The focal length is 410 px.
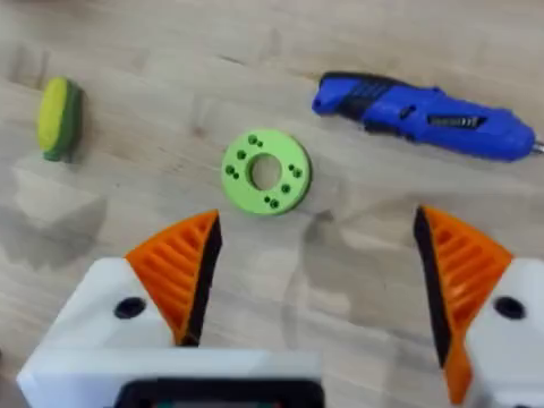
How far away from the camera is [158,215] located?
45.7 cm

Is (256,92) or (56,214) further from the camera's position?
(56,214)

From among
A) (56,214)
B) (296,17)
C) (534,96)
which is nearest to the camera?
(534,96)

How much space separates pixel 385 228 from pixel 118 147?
0.30 m

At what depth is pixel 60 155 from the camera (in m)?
0.47

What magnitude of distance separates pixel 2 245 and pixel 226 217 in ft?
0.86

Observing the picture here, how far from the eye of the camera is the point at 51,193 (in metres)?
0.48

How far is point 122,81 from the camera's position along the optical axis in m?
0.47

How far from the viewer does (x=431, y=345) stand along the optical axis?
1.285 feet

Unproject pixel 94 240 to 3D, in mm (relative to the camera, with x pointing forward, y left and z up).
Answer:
(472, 193, -40)

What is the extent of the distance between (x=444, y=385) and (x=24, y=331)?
1.481ft

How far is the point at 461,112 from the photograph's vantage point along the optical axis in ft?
1.16

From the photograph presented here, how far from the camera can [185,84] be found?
17.95 inches

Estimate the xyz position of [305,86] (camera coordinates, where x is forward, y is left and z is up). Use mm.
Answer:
(428, -35, 122)

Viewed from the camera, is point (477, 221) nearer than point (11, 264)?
Yes

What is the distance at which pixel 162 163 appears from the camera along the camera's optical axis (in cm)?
45.8

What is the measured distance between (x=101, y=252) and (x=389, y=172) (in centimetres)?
32.0

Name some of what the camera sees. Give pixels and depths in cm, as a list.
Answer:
- green disc (265,173): 43.1 cm
- screwdriver (422,113): 36.2 cm
